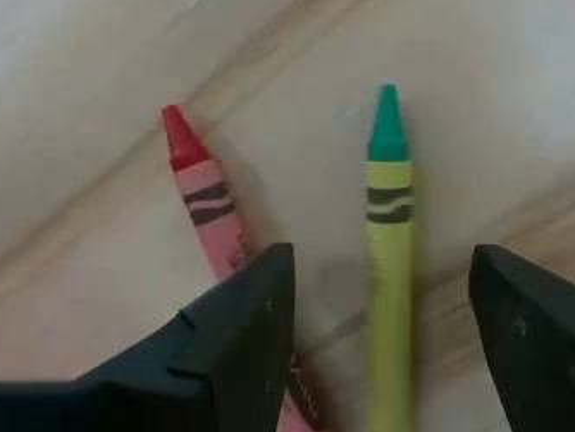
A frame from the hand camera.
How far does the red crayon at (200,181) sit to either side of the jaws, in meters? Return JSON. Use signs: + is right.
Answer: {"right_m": -0.037}
